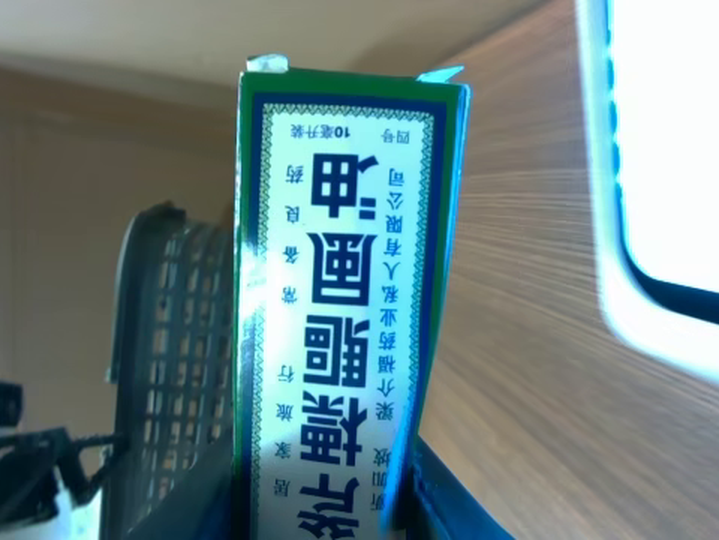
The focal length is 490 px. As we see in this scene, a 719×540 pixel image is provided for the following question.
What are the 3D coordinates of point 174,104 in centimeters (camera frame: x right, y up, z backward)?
(-32.5, 29.0, -82.5)

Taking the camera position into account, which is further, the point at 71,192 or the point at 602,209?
the point at 71,192

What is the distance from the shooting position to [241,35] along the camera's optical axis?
50.4cm

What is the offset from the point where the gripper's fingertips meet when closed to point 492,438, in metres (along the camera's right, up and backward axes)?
(0.083, -0.062, -0.191)

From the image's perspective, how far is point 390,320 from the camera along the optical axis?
0.234 feet

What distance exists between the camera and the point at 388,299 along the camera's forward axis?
71mm

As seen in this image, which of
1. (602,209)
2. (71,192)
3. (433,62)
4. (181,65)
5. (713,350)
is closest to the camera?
(713,350)

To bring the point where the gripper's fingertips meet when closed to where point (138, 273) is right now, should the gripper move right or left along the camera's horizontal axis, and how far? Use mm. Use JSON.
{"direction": "left", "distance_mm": 217}

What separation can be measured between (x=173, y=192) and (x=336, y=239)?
0.870 metres

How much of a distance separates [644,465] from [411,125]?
178 mm

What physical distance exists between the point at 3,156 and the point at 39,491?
62.2 cm

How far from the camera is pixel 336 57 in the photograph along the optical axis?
51.8 cm

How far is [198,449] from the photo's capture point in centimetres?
53.2

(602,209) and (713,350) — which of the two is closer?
(713,350)

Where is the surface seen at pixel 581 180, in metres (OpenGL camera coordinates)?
(0.106, 0.043, -0.240)

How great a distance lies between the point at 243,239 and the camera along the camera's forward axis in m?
0.071

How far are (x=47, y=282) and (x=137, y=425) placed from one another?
493 millimetres

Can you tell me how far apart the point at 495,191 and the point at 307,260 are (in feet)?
0.893

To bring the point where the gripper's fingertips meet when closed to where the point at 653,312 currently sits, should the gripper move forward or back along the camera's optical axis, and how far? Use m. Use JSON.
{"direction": "forward", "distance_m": 0.018}

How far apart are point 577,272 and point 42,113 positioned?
2.864ft

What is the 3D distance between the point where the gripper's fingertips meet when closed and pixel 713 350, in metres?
0.079

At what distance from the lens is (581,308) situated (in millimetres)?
229

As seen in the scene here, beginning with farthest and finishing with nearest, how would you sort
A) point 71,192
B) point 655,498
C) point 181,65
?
point 71,192 → point 181,65 → point 655,498

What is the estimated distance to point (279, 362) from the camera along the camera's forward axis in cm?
7.2

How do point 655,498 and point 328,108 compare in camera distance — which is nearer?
point 328,108

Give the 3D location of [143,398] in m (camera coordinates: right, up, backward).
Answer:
(-0.230, -0.136, -0.499)

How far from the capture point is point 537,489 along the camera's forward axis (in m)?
0.242
